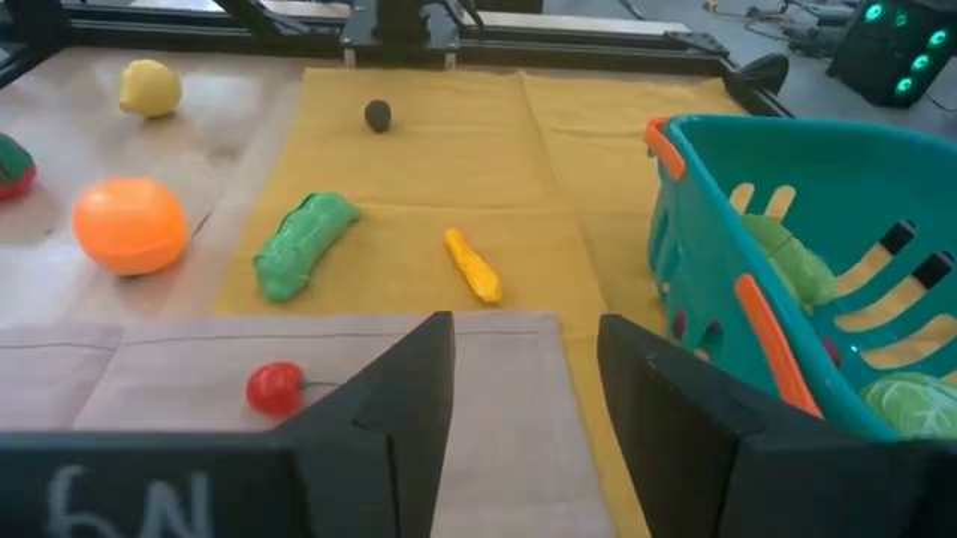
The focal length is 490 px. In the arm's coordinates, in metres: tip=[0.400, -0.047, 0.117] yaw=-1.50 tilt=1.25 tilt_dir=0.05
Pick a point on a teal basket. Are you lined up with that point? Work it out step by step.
Teal basket: pixel (869, 174)
Going straight down, the gripper lands: below the image
Offset right in the image ≈ 0.221 m
Offset up in the image ≈ 0.180 m
Image right, in the arm's axes = (cos(yaw), sin(yaw)) = (cos(-1.50), sin(-1.50)) = (0.071, -0.997)
Image up, in the arm's axes = (-sin(yaw), cos(yaw)) = (0.997, 0.071)
Move = offset right × image right + offset up × image up = 0.221 × (0.071, -0.997) + 0.180 × (0.997, 0.071) = (0.195, -0.208) m
New position = tip + move = (0.400, -0.047) + (0.195, -0.208) = (0.595, -0.255) m
Length of the move = √(0.195² + (-0.208)²) = 0.285 m
Lined up (within 0.02 m)? 0.285 ≥ 0.02, so no
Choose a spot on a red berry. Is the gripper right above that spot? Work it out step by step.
Red berry: pixel (274, 386)
Going straight down, the gripper lands: below the image
Offset right in the image ≈ -0.093 m
Offset up in the image ≈ 0.060 m
Image right, in the arm's axes = (cos(yaw), sin(yaw)) = (cos(-1.50), sin(-1.50)) = (0.071, -0.997)
Image up, in the arm's axes = (-sin(yaw), cos(yaw)) = (0.997, 0.071)
Move = offset right × image right + offset up × image up = -0.093 × (0.071, -0.997) + 0.060 × (0.997, 0.071) = (0.053, 0.097) m
New position = tip + move = (0.400, -0.047) + (0.053, 0.097) = (0.453, 0.050) m
Length of the move = √(0.053² + 0.097²) = 0.111 m
Lined up (within 0.02 m)? 0.111 ≥ 0.02, so no
